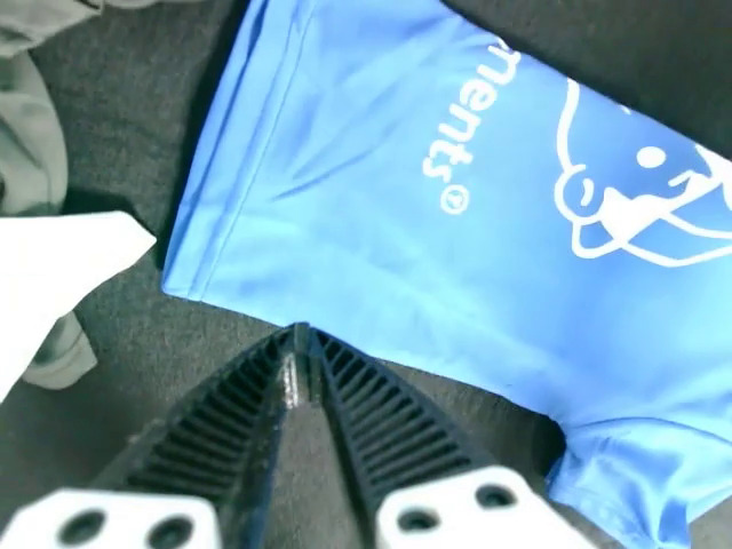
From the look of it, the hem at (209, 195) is 23 centimetres from the camera.
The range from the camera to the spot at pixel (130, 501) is 7 centimetres.
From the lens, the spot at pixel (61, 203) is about 23 centimetres away.
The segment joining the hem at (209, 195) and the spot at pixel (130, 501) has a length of 17 centimetres.
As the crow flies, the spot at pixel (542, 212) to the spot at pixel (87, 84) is 21 centimetres.
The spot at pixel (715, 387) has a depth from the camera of 23 centimetres.
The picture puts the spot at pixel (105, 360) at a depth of 26 centimetres.
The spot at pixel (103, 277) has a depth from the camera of 24 centimetres.
